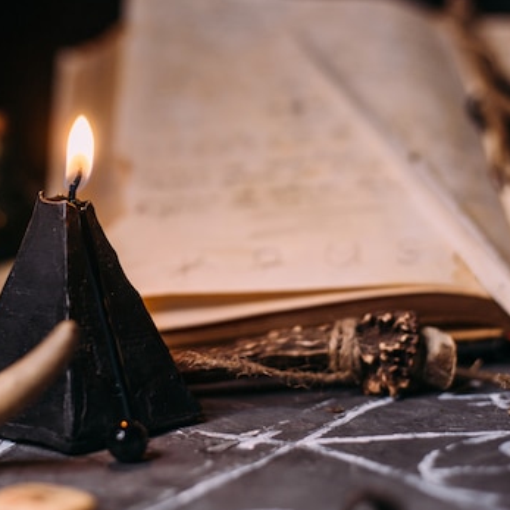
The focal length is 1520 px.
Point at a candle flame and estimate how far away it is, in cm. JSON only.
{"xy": [80, 152], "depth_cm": 61.8}
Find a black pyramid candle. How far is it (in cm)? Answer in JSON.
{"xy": [108, 324], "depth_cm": 61.7}
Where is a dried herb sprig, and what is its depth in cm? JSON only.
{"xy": [496, 96], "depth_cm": 81.7}
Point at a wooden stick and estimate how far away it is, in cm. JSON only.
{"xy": [476, 252], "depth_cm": 69.5}
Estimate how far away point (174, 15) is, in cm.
88.5
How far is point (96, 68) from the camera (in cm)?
93.0
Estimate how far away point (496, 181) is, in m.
0.778
